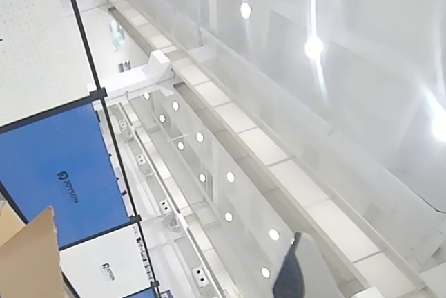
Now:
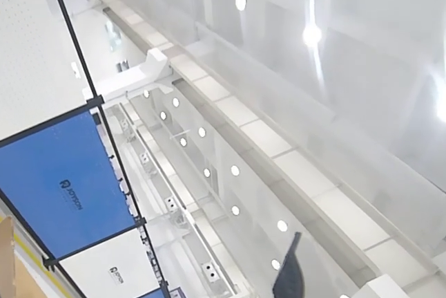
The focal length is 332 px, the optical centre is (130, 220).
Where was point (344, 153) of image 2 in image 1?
[338, 166]
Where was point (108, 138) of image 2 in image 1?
[109, 134]
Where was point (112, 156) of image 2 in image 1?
[111, 154]
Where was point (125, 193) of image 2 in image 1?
[122, 192]
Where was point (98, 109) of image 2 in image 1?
[100, 102]
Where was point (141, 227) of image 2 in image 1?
[136, 224]
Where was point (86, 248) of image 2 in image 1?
[80, 242]
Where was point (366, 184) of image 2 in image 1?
[359, 198]
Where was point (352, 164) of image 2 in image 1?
[346, 176]
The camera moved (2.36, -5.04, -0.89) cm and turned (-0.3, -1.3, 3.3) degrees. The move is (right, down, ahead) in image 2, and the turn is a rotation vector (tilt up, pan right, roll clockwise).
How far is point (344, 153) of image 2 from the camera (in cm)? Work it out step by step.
Same point in image 1: (338, 166)
Lens distortion: small
Corrected for the turn = (338, 166) rotated by (0.3, 1.3, -3.3) degrees = (345, 151)
Parallax in y = 151 - 153 = -2 px, too small to triangulate
Estimated depth ≈ 816.5 cm
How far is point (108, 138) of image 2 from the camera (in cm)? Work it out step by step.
Same point in image 1: (109, 134)
Lens distortion: small
Corrected for the turn = (109, 134) rotated by (0.3, 1.3, -3.3) degrees = (112, 133)
Parallax in y = 133 - 138 = -5 px, too small to triangulate
Estimated depth ≈ 274.6 cm
